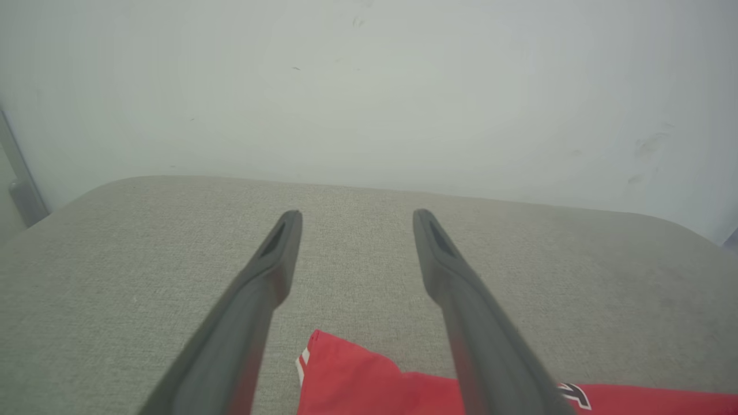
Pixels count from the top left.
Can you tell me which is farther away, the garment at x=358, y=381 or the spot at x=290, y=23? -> the spot at x=290, y=23
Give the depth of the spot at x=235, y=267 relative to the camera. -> 28 cm
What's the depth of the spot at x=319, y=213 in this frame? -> 39 cm
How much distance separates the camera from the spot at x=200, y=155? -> 62 cm
